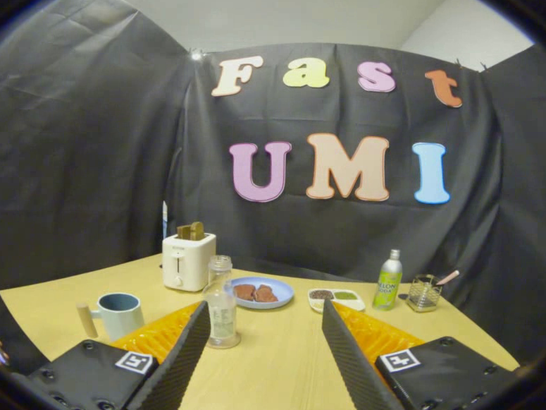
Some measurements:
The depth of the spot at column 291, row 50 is 43.1 inches.
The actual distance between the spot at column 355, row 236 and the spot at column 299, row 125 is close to 24.8 inches.
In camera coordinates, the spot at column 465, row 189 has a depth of 27.0 inches.
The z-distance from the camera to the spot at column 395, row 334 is 3.4 inches.
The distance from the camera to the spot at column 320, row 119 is 39.1 inches.
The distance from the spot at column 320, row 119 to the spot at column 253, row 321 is 37.9 inches.
